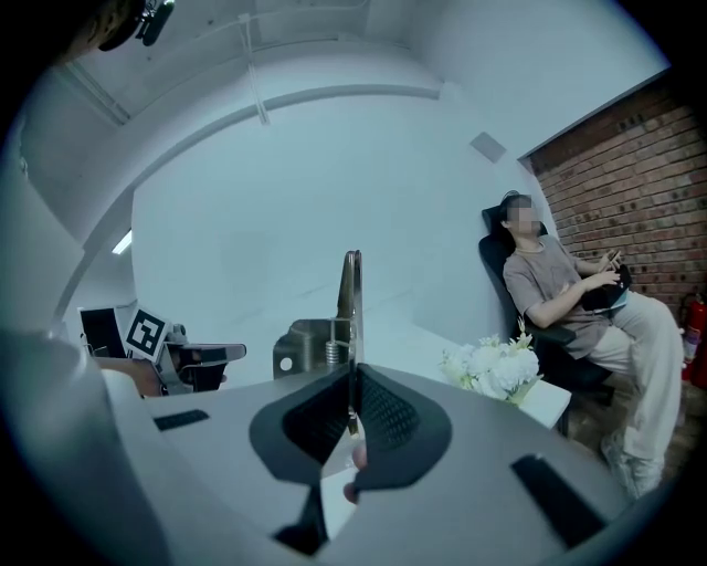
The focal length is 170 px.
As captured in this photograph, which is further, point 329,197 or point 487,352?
point 329,197

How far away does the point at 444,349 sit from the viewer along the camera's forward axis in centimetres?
43.9

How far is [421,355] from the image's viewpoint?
0.463 meters

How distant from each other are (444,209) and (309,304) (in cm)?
80.8

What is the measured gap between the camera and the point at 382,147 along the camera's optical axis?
73.5cm

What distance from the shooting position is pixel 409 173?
748mm

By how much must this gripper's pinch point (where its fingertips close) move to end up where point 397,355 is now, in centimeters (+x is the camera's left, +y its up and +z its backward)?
(-14.2, -18.6, -41.1)

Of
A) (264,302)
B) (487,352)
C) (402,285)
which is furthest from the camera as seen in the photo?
(402,285)

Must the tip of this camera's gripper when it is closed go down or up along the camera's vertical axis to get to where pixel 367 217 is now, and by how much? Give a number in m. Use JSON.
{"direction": "up", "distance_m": 0.344}

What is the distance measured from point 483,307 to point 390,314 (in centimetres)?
55.5

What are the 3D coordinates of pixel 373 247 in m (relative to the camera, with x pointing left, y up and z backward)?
(-0.077, 0.155, -0.709)

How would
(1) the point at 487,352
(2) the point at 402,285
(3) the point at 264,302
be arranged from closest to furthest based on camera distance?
(1) the point at 487,352
(3) the point at 264,302
(2) the point at 402,285

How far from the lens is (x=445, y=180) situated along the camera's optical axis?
30.68 inches

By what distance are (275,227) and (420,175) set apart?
0.763 m

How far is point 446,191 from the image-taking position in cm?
77.6

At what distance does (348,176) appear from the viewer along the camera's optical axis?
27.71 inches

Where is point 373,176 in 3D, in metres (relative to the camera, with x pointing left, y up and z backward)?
(-0.085, 0.512, -0.721)

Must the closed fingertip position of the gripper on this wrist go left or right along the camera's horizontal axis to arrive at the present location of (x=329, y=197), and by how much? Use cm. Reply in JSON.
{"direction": "left", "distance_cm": 11.1}

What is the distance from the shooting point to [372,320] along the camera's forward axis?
698mm

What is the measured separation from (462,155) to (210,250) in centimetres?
151.8

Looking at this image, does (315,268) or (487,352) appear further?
(315,268)

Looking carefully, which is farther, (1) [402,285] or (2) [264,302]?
(1) [402,285]

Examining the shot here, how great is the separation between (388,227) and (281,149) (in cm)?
66.7

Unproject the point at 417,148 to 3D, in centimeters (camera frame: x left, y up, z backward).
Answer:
(-34.3, 75.9, -76.4)

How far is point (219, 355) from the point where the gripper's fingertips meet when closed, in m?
0.237

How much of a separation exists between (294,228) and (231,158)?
22.29 inches

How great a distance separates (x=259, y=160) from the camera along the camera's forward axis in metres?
0.646
